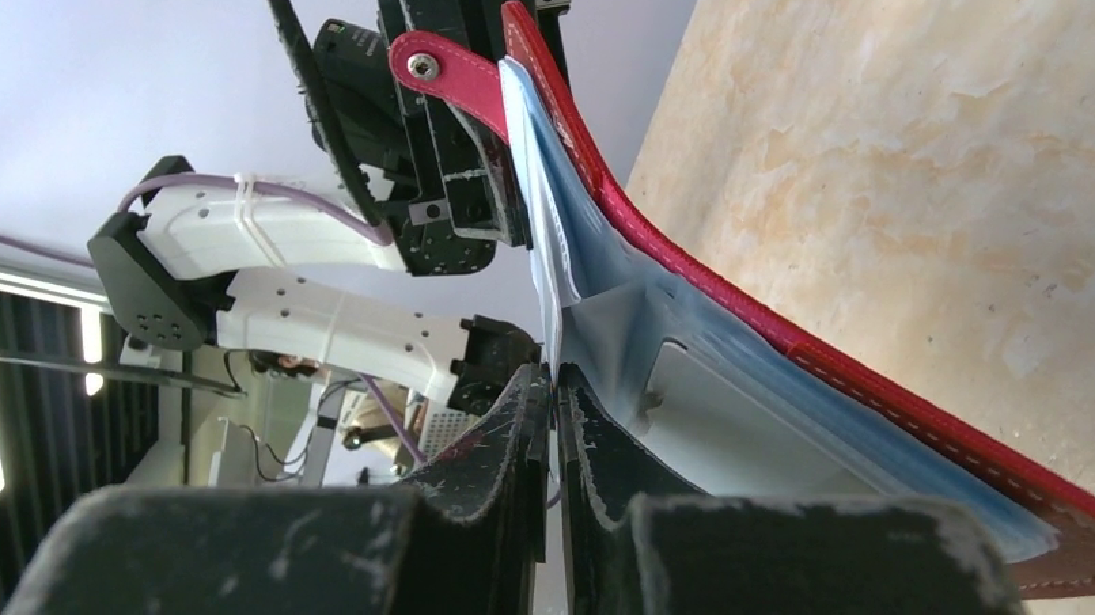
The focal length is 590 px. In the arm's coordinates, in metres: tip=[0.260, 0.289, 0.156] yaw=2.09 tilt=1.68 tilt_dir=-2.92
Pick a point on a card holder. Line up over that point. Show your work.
Card holder: at (612, 308)
Where the gripper would land: (1003, 499)
Offset right in the picture ≈ 0.025 m (measured in the arm's xy plane; from this camera angle, the point appears left of the landing spot)
Offset up in the picture ≈ -0.003 m
Picture right, in the arm's axes = (cos(yaw), sin(yaw)) = (cos(2.09), sin(2.09)) = (-0.496, 0.868)
Picture up, in the arm's axes = (-sin(yaw), cos(yaw)) = (-0.868, -0.496)
Move = offset right · picture right + offset up · picture up = 0.025 · (-0.496, 0.868) + (-0.003) · (-0.868, -0.496) = (-0.010, 0.023) m
Goal = tip + move = (0.260, 0.289) + (-0.010, 0.023) = (0.250, 0.312) m
Distance to move = √((-0.010)² + 0.023²) = 0.025 m
Lined up to begin with (within 0.02 m)? 0.025 ≥ 0.02, so no
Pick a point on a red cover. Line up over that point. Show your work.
Red cover: at (1092, 566)
Where the gripper would land: (1003, 499)
Offset right in the picture ≈ 0.036 m
Offset up in the picture ≈ -0.058 m
Picture right, in the arm's axes = (cos(yaw), sin(yaw)) = (cos(2.09), sin(2.09)) = (-0.496, 0.868)
Picture up, in the arm's axes = (-sin(yaw), cos(yaw)) = (-0.868, -0.496)
Move = offset right · picture right + offset up · picture up = 0.036 · (-0.496, 0.868) + (-0.058) · (-0.868, -0.496) = (0.032, 0.060) m
Goal = tip + move = (0.260, 0.289) + (0.032, 0.060) = (0.292, 0.349) m
Distance to move = √(0.032² + 0.060²) = 0.068 m
Lined up to begin with (within 0.02 m)? 0.068 ≥ 0.02, so no
